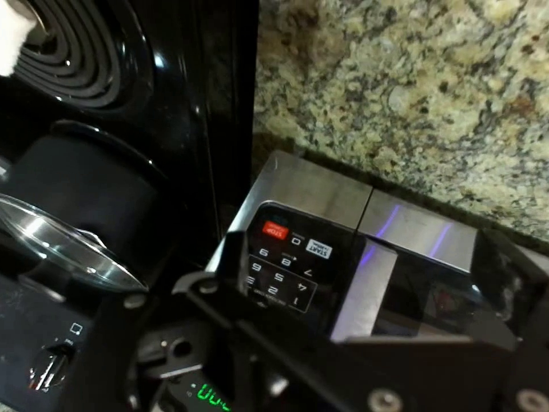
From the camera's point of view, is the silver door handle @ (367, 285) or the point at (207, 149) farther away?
The point at (207, 149).
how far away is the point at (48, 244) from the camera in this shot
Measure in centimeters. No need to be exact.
Approximately 45 centimeters.
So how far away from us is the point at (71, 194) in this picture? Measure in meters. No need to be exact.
Approximately 0.42 meters.
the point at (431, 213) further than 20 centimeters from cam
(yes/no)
Yes.
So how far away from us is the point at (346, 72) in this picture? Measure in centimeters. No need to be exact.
Approximately 31 centimeters.
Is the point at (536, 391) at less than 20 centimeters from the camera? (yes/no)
Yes.
